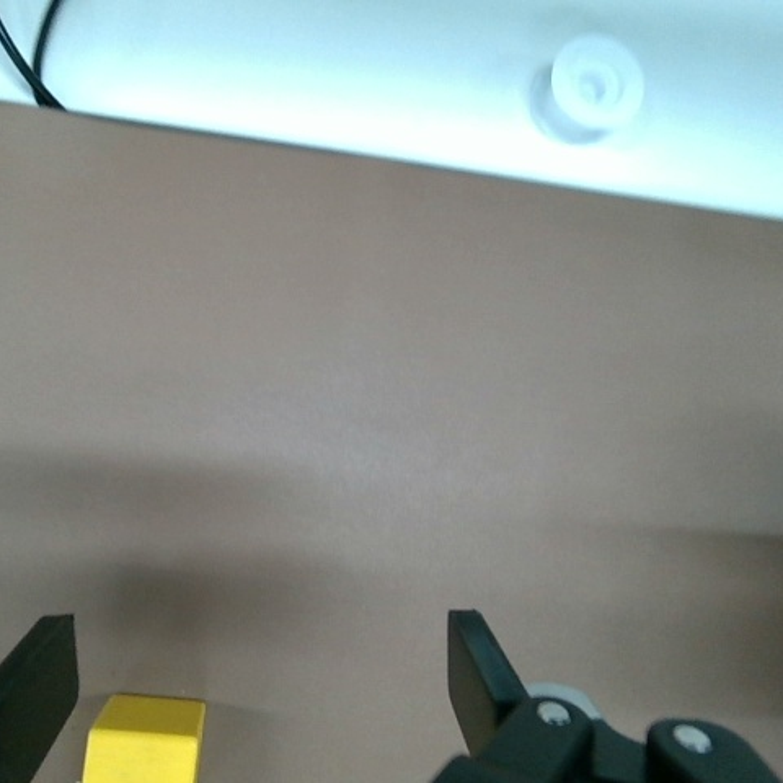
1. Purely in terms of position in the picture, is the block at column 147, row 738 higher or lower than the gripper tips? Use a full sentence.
The block at column 147, row 738 is lower in the picture.
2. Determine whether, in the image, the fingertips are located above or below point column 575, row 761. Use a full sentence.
The fingertips appear above point column 575, row 761 in the image.
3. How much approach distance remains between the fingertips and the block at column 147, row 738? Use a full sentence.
The axial distance from the jaws to the block at column 147, row 738 is 0.11 metres.
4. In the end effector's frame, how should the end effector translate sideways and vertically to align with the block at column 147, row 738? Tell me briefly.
Move the gripper 0.06 metres left and 0.11 metres down.
